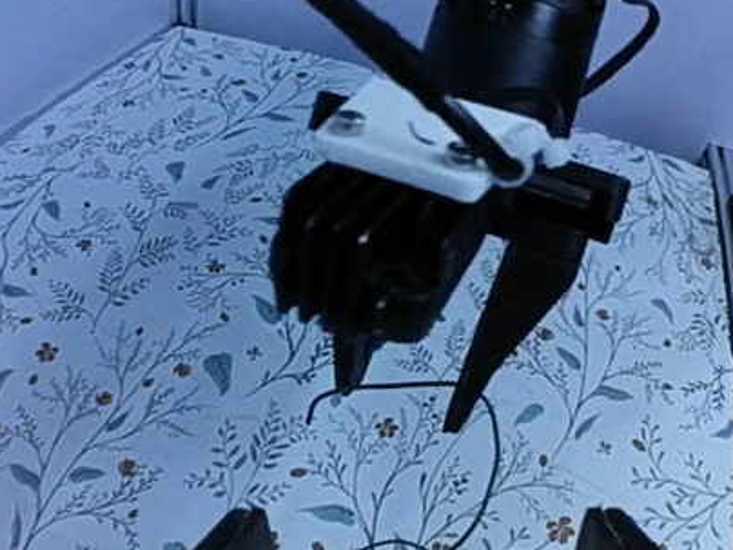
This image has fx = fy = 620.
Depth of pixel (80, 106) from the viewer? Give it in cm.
61 centimeters
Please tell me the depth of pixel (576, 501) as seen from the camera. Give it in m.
0.35 meters
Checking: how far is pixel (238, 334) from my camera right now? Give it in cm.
42 centimeters
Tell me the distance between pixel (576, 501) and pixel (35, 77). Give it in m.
0.67 meters
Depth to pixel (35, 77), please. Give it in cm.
60 centimeters
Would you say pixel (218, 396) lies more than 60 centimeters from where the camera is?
Nope
